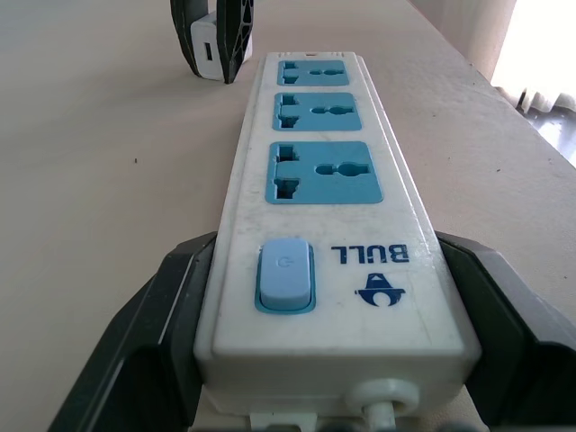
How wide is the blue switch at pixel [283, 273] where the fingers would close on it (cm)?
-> 1.2 cm
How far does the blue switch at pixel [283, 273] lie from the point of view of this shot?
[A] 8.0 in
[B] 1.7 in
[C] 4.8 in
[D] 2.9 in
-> D
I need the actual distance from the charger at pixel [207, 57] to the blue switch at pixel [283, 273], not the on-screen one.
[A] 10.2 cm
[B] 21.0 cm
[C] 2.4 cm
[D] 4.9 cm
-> B
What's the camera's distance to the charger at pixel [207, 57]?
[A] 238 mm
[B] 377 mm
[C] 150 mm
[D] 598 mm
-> A
